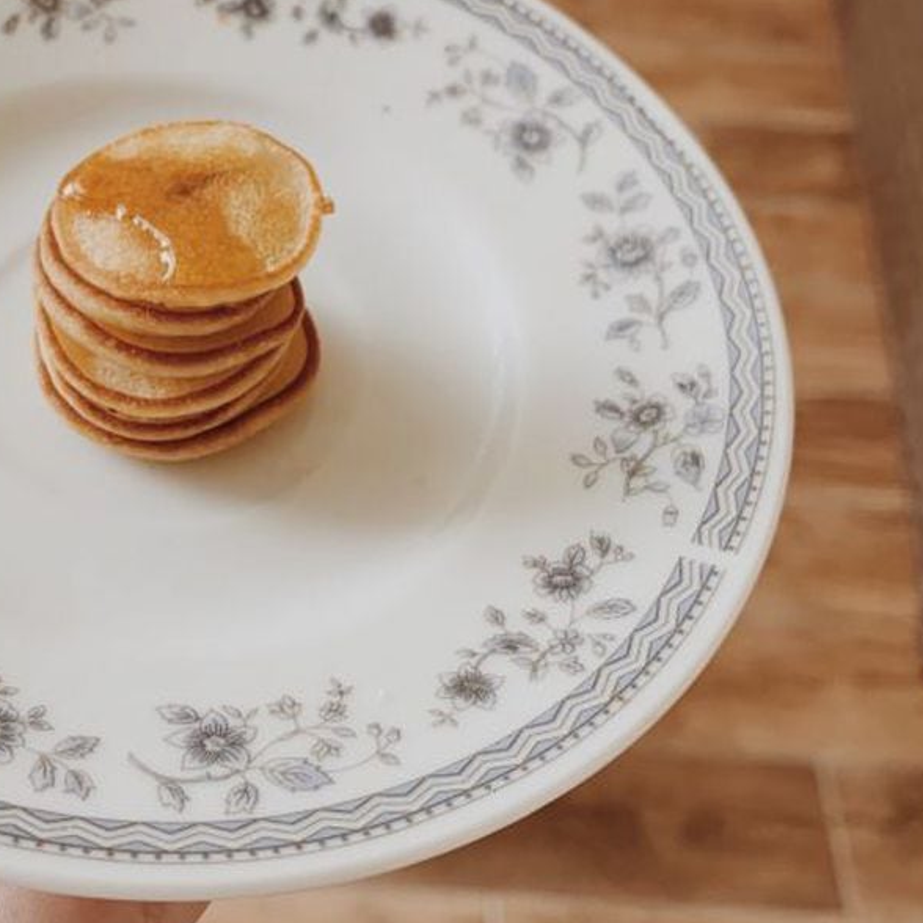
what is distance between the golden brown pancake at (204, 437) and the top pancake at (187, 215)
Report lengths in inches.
1.1 inches
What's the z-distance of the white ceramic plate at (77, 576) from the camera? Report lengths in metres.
0.282 metres
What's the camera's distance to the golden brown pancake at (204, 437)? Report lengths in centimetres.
29.3 centimetres
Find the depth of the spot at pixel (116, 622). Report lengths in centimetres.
27.7 centimetres
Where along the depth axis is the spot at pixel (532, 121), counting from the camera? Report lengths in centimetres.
31.7 centimetres
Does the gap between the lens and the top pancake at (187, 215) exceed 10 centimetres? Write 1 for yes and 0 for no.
1
